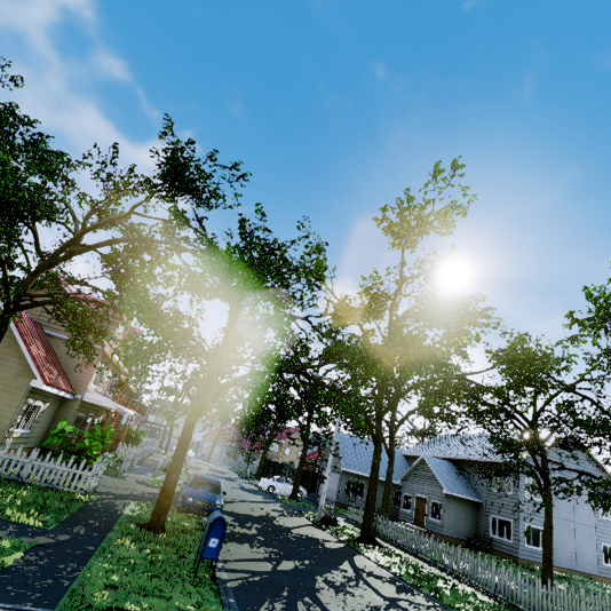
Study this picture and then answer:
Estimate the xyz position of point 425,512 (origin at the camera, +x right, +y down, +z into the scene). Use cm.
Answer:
(960, 1662, 2892)

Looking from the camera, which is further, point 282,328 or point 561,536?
point 561,536

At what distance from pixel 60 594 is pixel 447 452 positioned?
109 feet

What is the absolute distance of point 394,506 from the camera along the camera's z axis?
34.1 m

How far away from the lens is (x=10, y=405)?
52.4 ft

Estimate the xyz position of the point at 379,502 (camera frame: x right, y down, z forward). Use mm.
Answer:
(6920, 18520, 33799)

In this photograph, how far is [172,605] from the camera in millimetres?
6653

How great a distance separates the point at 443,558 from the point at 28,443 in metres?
21.3

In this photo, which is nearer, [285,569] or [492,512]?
[285,569]

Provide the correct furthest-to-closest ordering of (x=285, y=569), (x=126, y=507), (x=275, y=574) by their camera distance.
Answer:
(x=126, y=507) → (x=285, y=569) → (x=275, y=574)

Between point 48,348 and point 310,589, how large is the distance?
1861cm

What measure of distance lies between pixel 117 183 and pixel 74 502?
11875 mm

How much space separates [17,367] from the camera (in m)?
16.5

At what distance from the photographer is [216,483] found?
703 inches

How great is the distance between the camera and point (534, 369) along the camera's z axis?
1455cm

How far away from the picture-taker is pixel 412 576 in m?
13.3

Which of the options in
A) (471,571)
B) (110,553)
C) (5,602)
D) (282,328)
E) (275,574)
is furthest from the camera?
(282,328)

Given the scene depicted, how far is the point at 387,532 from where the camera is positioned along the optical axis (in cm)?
2144

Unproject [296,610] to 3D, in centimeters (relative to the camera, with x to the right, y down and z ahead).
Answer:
(-18, 664, 785)

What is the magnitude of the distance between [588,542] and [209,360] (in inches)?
1196

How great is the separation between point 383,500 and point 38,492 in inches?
862

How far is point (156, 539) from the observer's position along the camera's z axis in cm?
996

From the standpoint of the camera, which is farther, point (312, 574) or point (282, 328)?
point (282, 328)
